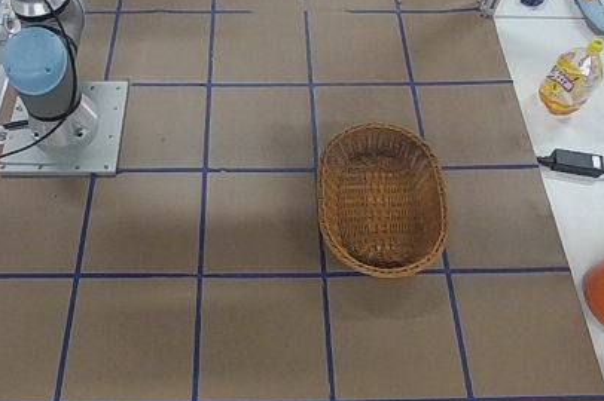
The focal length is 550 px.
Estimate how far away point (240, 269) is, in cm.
106.9
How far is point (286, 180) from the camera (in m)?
1.165
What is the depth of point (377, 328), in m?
1.009
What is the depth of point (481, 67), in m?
1.319
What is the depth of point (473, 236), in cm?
109.5
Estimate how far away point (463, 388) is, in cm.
95.5
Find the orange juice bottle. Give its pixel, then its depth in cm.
(574, 77), 126.1 cm
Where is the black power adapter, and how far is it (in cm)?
(576, 162), 125.3 cm
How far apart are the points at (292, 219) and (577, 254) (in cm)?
61.5
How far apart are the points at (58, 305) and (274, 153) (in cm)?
53.8
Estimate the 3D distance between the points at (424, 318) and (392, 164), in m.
0.333
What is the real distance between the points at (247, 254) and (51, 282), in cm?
38.4
